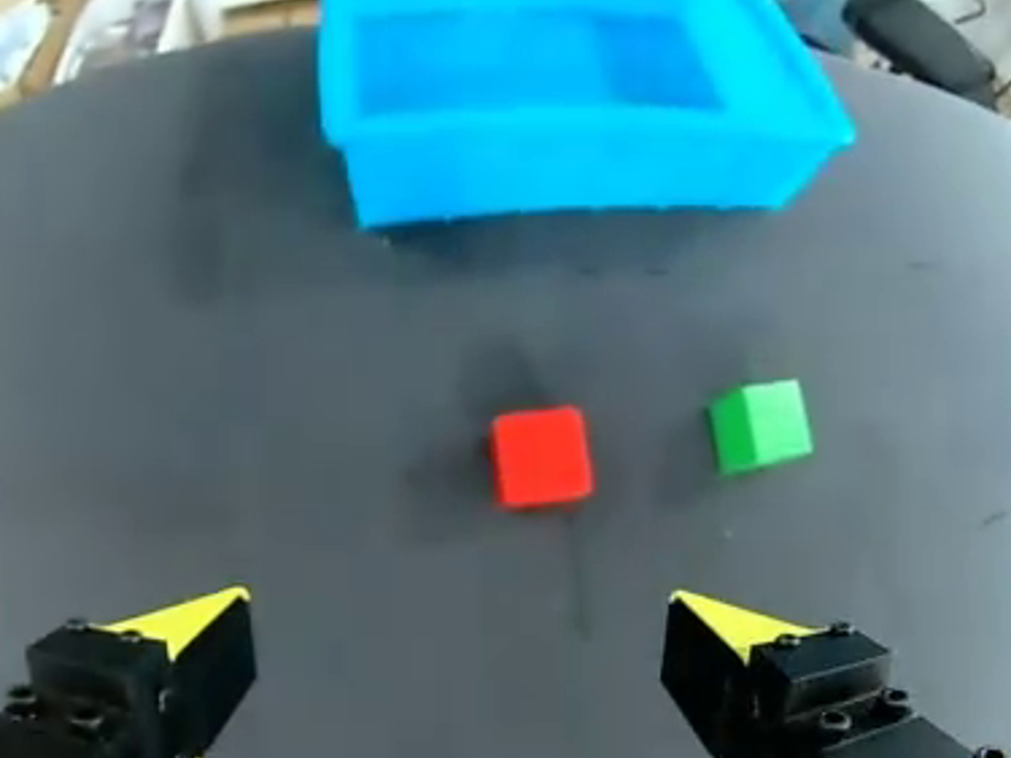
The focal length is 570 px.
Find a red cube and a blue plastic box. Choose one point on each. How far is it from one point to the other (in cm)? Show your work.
Red cube: at (537, 446), depth ~ 19.2 cm
Blue plastic box: at (521, 60), depth ~ 27.5 cm
Gap in the image plane ~ 20.1 cm
Depth gap = 27.5 - 19.2 = 8.3 cm
Distance = sqrt(gap in the image plane**2 + depth gap**2) = sqrt(20.1**2 + 8.3**2) = 21.7 cm
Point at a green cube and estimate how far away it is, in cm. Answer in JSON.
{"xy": [761, 430], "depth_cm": 19.8}
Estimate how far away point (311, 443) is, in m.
0.218
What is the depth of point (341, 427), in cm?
22.0
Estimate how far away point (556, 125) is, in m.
0.185
